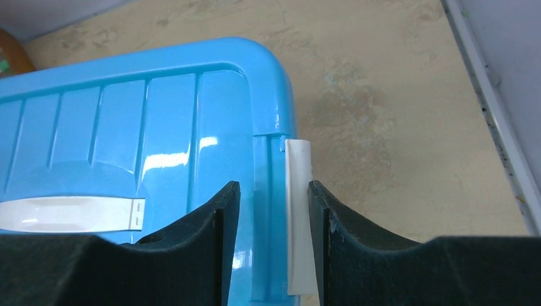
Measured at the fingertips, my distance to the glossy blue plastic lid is 9.9 cm.
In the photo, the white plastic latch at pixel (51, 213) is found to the left of the gripper.
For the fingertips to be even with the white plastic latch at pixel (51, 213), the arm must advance 0.8 cm.
